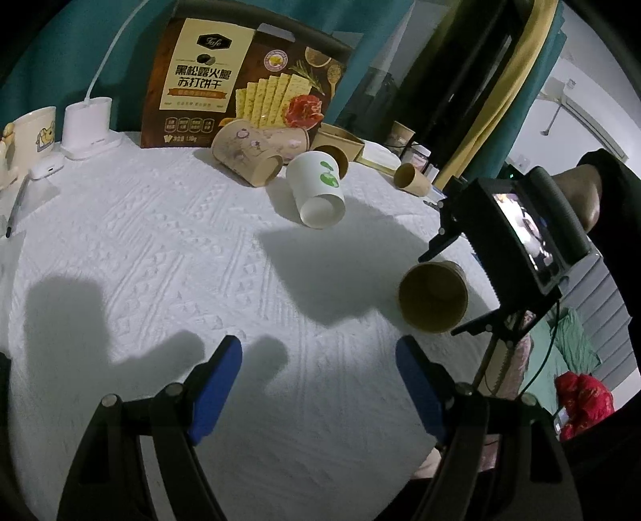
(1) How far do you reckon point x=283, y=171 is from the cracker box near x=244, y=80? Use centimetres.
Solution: ~17 centimetres
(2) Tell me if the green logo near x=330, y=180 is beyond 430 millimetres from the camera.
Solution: no
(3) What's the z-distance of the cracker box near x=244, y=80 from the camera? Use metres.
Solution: ~0.29 metres
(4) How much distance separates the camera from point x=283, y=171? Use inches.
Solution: ~15 inches
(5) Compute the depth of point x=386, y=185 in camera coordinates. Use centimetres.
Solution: ~55 centimetres
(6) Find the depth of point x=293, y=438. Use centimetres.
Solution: ~13 centimetres
